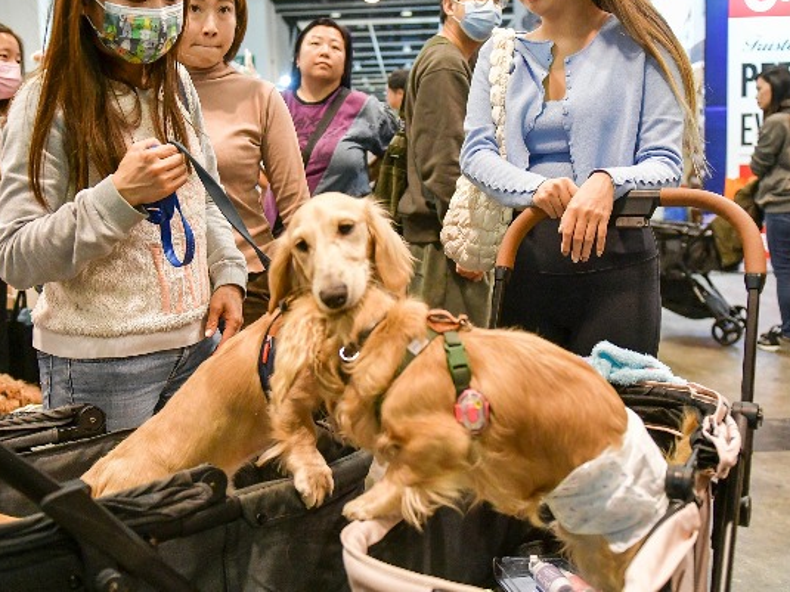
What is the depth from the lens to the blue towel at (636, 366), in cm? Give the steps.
Opposite edges: (590, 352), (686, 384)
True span across the line of sight: about 17.8 cm
Span in pixels = sqrt((686 - 590)^2 + (384 - 352)^2) = 101 px
Focal length: about 830 px
Depth = focal length * true span / span in pixels = 830 * 17.8 / 101 = 146.3 cm
